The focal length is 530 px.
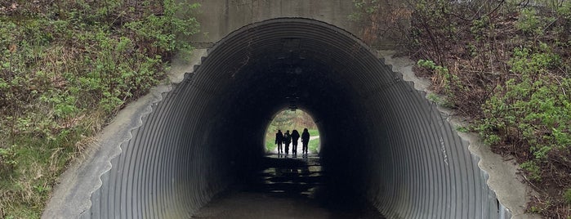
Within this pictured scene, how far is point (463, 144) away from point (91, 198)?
172 inches

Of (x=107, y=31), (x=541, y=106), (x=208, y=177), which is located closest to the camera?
(x=541, y=106)

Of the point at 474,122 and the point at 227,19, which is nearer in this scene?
the point at 474,122

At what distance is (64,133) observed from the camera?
687 cm

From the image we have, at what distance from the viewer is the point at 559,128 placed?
581 centimetres

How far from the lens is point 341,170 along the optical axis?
18.8 m

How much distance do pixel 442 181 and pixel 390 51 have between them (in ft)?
9.13

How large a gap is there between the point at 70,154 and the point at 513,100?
5677 millimetres

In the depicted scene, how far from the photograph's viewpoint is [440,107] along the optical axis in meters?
7.36

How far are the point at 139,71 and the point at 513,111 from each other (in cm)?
558

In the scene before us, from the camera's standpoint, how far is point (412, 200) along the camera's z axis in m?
9.03

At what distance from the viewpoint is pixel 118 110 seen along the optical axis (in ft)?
26.3

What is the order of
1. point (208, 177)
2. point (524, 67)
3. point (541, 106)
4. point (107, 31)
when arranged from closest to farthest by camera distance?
1. point (541, 106)
2. point (524, 67)
3. point (107, 31)
4. point (208, 177)

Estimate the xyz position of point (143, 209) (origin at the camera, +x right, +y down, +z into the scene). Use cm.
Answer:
(-199, 140, 748)

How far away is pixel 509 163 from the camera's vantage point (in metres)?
6.39

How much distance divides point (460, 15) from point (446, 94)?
2.16 m

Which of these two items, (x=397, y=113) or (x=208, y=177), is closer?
(x=397, y=113)

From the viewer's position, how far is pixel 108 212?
20.9ft

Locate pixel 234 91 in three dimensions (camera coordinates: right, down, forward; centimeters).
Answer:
(-129, -46, 1337)

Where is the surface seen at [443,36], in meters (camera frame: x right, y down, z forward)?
(2.66, -1.23, 8.94)

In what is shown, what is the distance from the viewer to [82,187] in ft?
20.5

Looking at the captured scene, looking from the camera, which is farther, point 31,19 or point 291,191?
point 291,191

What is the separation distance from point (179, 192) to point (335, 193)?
5.37 meters
